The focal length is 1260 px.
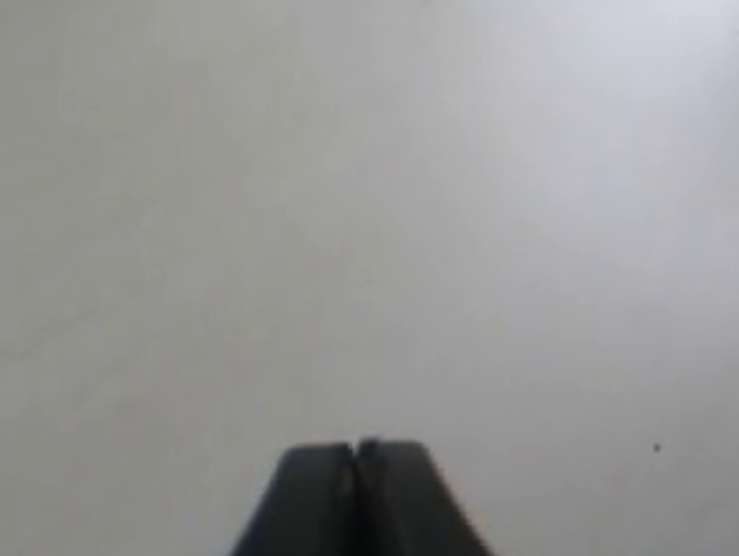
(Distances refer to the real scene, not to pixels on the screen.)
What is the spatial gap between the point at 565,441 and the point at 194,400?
0.286 ft

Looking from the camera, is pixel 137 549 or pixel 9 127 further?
pixel 9 127

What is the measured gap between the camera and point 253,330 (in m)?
0.284

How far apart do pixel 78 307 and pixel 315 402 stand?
0.055m

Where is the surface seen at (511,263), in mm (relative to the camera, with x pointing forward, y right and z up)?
(319, 36, 4)

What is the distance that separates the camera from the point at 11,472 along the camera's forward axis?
24.9 cm

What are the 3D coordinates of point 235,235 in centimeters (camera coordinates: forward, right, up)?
(29.5, -3.1, 1.0)

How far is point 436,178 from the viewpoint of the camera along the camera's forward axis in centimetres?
32.6

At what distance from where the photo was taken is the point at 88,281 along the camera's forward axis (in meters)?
0.276

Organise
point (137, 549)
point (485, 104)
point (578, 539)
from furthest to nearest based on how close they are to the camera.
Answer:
point (485, 104) → point (578, 539) → point (137, 549)

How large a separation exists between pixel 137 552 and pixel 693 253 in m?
0.172

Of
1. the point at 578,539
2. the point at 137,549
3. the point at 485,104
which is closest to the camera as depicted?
the point at 137,549

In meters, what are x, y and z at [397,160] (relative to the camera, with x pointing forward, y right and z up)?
(0.324, 0.007, 0.030)

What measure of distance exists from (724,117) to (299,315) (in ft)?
0.522

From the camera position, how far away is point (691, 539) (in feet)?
0.968

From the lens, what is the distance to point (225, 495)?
26.1 cm

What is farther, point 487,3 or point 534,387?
point 487,3

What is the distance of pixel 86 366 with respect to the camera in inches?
10.46

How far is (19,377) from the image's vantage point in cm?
26.0

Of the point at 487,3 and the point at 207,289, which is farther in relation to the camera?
the point at 487,3

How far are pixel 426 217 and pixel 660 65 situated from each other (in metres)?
0.107

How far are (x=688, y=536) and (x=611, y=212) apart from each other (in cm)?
8.9

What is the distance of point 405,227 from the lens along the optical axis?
31.4 centimetres
